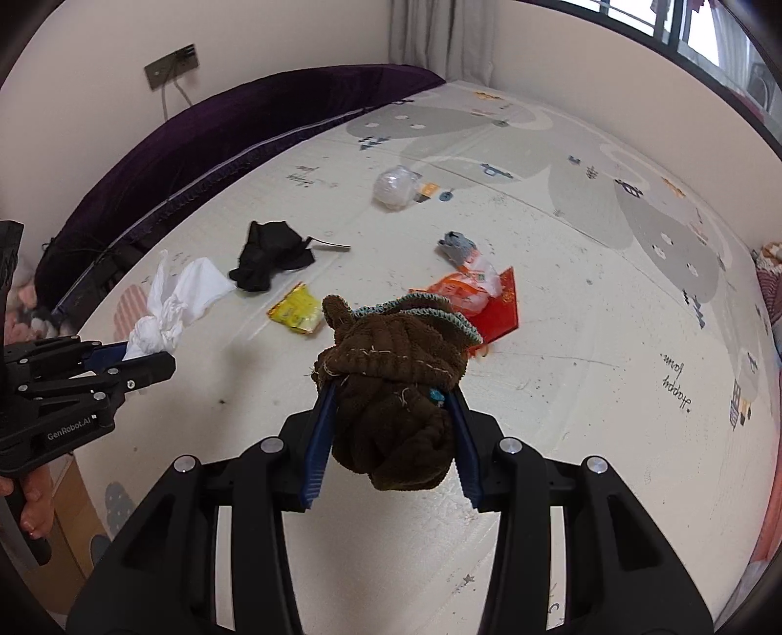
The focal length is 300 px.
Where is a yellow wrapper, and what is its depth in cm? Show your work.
Pixel: (299, 311)
Edges: (286, 325), (316, 298)
Apparent size = √((316 − 286)² + (325 − 298)²) = 40 px
Real size ≈ 5.0 cm
Distance from the camera = focal length × real size ÷ apparent size = 300 × 5.0 ÷ 40 = 37.5 cm
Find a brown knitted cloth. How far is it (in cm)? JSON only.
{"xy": [400, 349], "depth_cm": 10.5}
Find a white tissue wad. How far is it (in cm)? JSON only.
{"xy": [199, 285], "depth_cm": 18.4}
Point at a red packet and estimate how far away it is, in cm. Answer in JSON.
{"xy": [498, 318], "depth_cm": 31.8}
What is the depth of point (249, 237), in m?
0.38
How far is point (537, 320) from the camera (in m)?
0.37
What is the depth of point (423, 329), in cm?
11.0
